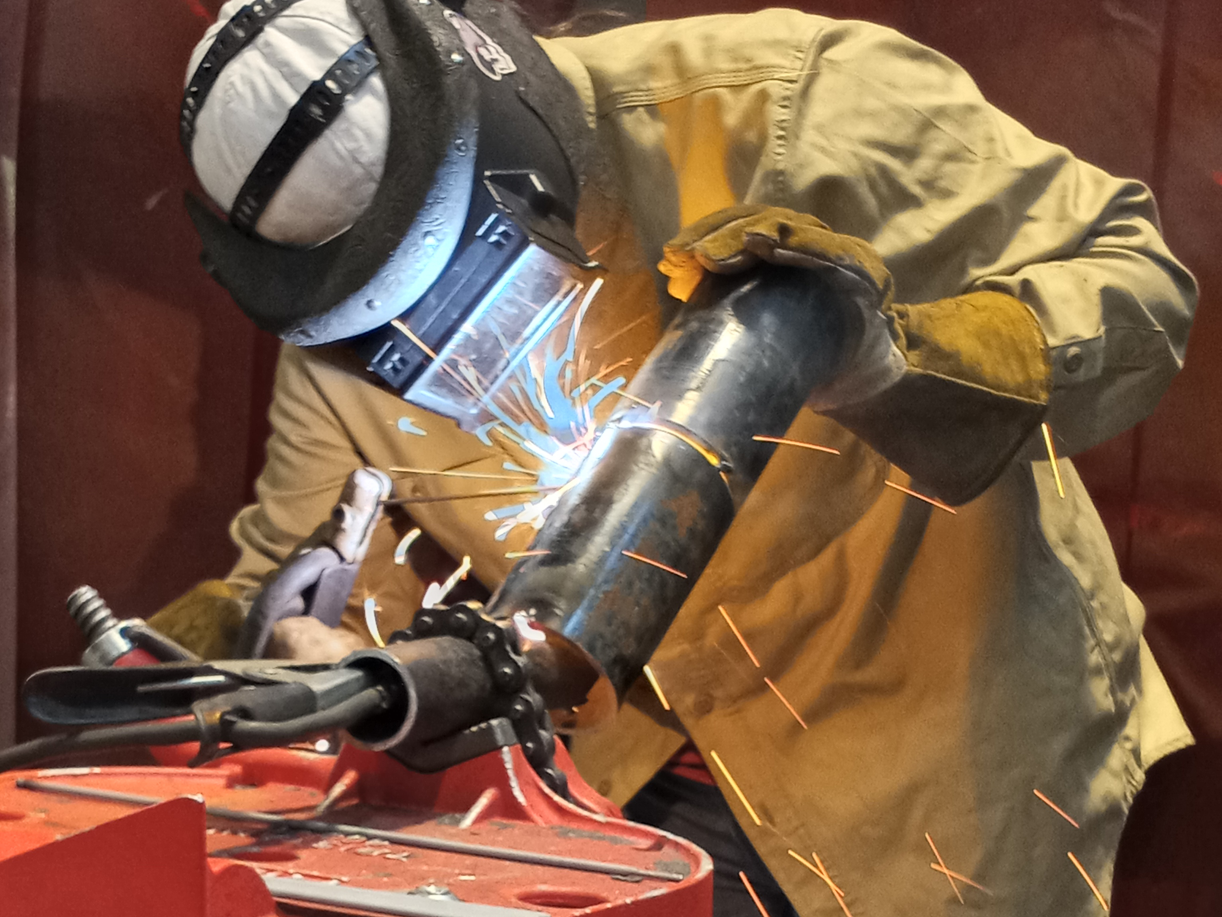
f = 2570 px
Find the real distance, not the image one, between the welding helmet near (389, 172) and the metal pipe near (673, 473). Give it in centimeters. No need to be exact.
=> 33 centimetres
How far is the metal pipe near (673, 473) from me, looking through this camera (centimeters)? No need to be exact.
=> 143 centimetres
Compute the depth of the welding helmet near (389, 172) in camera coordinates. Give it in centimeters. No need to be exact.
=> 162 centimetres
